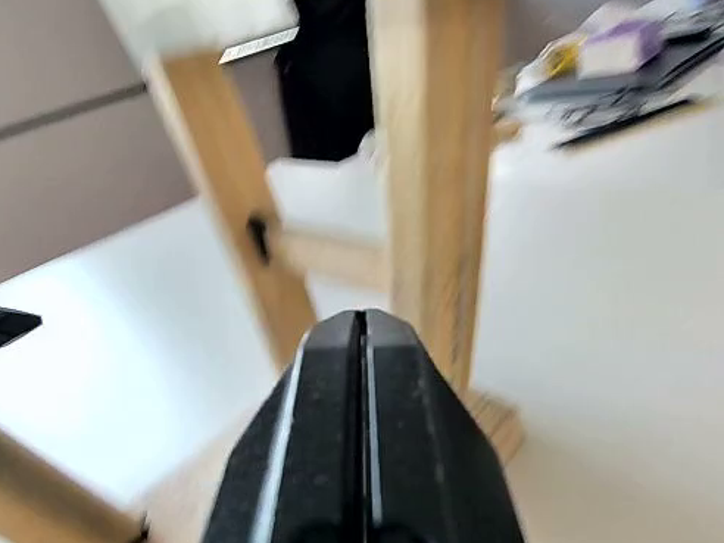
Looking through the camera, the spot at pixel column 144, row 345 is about 0.438 m away.
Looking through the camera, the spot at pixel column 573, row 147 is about 0.559 m away.
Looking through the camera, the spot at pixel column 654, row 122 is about 0.552 m away.
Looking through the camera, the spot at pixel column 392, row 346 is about 0.073 m away.
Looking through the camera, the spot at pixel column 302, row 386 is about 0.068 m away.
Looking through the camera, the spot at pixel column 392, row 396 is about 0.065 m away.
